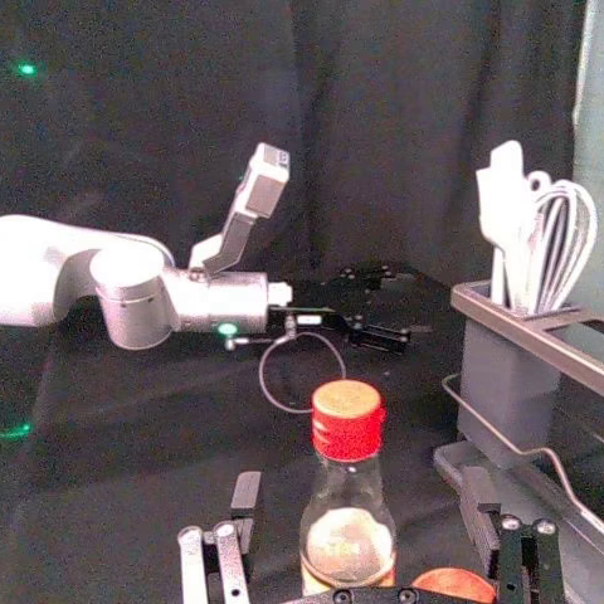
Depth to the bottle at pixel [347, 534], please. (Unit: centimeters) 22.0 cm
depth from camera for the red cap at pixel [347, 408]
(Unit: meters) 0.204 m
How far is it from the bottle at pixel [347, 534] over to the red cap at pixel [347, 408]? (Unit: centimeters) 6.2 cm
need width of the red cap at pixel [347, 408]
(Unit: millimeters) 30 mm
